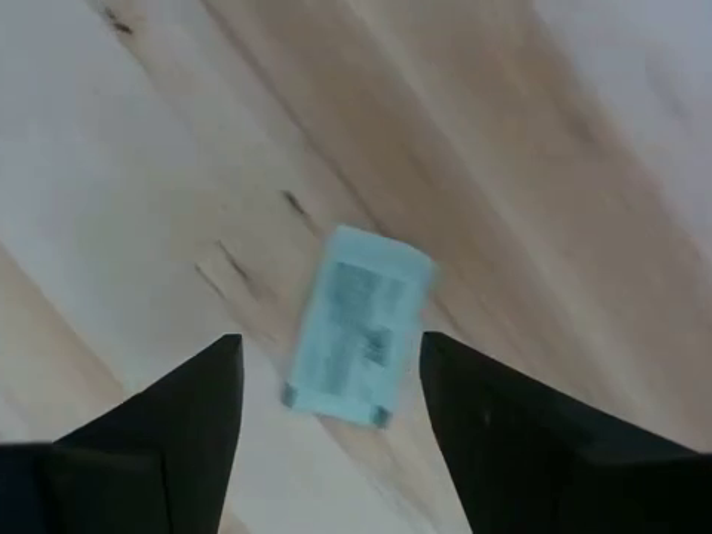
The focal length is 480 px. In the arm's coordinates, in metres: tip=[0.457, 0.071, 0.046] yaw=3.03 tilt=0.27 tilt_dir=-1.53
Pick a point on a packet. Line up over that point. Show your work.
Packet: at (358, 325)
Going straight down, the gripper lands at: (331, 323)
Gap right in the picture ≈ 0.008 m
Gap up in the picture ≈ 0.000 m
Picture right, in the arm's axes = (cos(yaw), sin(yaw)) = (cos(3.03), sin(3.03)) = (-0.994, 0.111)
Picture up, in the arm's axes = (-sin(yaw), cos(yaw)) = (-0.111, -0.994)
Move = gap right × picture right + gap up × picture up = 0.008 × (-0.994, 0.111) + 0.000 × (-0.111, -0.994) = (-0.008, 0.001) m
New position = tip + move = (0.457, 0.071) + (-0.008, 0.001) = (0.449, 0.072) m
Distance to move = √((-0.008)² + 0.001²) = 0.008 m
Lined up before the move (within 0.02 m)? 0.008 < 0.02, so yes
